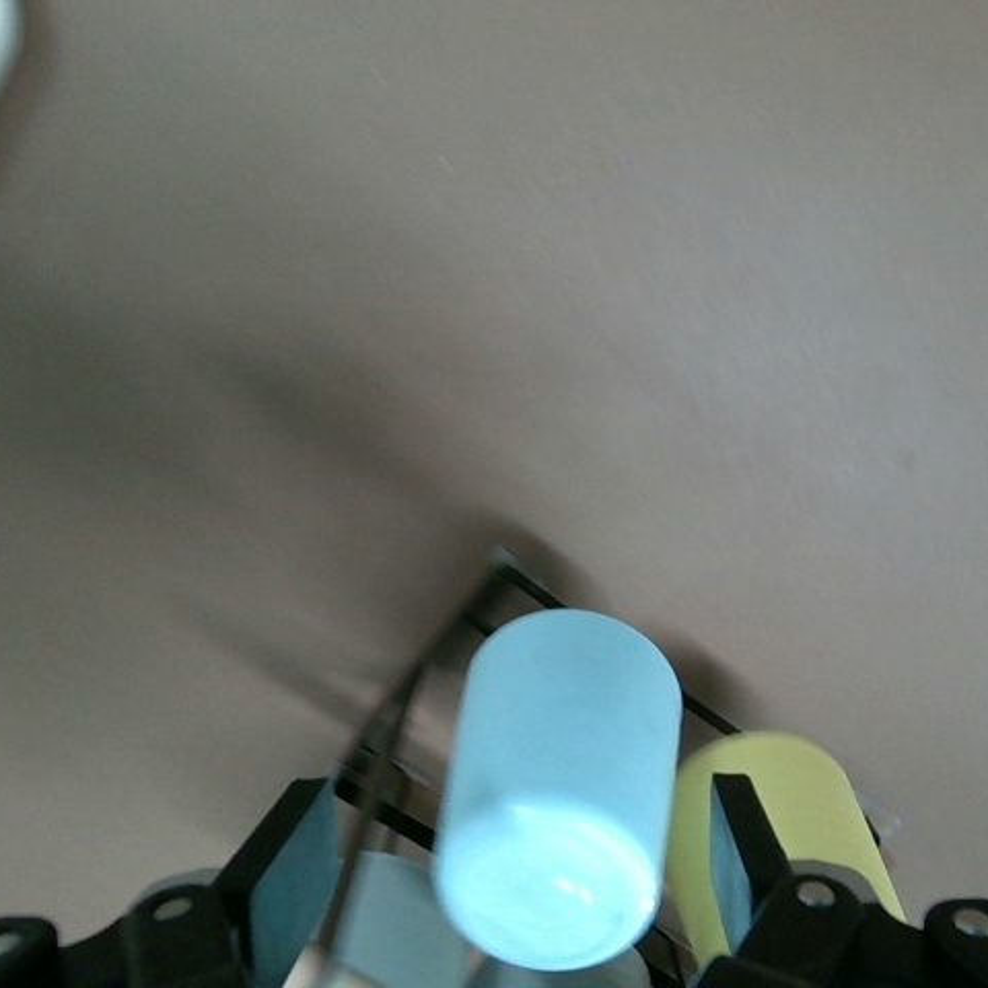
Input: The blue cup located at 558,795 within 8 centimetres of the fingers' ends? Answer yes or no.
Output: yes
